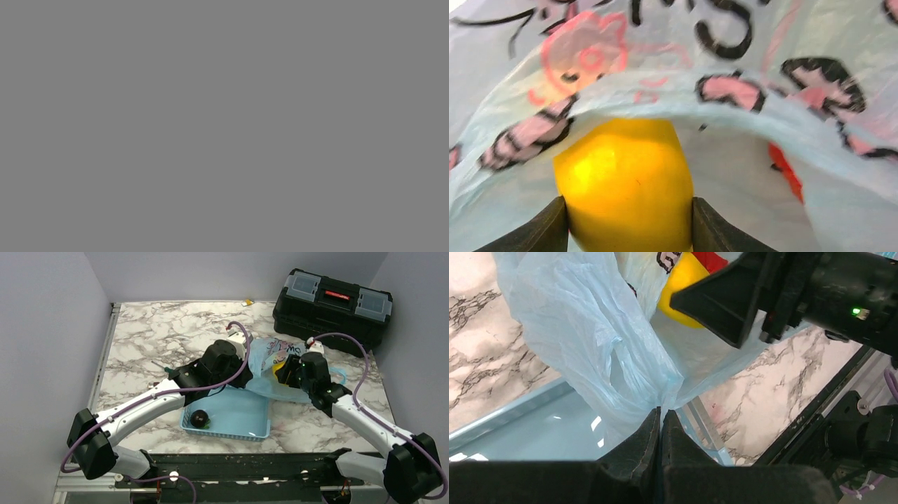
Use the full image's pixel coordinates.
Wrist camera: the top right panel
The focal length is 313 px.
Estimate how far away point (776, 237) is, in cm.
23.0
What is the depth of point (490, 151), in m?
0.118
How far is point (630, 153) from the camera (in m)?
0.126
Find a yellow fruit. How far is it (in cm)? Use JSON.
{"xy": [624, 186], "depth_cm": 12.2}
